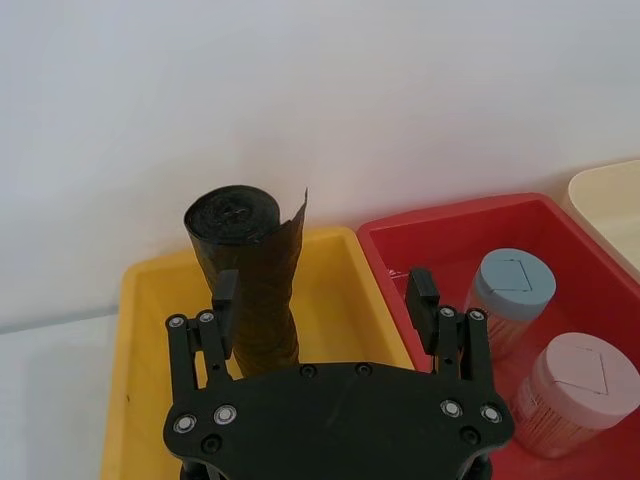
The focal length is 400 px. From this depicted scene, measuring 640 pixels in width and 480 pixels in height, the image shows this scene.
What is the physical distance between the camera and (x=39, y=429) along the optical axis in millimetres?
316

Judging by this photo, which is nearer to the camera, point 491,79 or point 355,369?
point 355,369

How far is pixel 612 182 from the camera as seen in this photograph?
418 millimetres

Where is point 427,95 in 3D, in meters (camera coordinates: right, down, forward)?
(0.090, -0.121, 0.325)

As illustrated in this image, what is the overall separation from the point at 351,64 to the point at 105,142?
0.188m

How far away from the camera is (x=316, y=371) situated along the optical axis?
0.405ft

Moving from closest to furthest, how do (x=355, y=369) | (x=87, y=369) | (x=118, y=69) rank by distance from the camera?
(x=355, y=369), (x=118, y=69), (x=87, y=369)

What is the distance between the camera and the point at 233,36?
256 millimetres

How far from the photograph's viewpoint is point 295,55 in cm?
27.4

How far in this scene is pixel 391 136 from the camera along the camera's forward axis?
0.344 m

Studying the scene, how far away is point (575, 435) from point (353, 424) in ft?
0.795

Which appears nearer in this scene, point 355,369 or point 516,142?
point 355,369

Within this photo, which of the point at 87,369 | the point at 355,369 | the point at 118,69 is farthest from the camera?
the point at 87,369

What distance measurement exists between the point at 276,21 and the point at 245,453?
0.253 m

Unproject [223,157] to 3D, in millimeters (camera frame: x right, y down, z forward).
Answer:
(-77, -68, 316)

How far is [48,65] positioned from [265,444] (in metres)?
0.263

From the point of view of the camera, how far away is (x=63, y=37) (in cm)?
23.3

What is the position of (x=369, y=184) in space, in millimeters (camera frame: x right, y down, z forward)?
(48, -54, 375)

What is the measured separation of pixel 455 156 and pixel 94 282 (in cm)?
36.7

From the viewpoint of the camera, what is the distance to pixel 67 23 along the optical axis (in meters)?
0.229

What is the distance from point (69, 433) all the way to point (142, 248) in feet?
0.527

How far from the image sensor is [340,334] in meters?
0.364

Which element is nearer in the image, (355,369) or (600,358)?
(355,369)
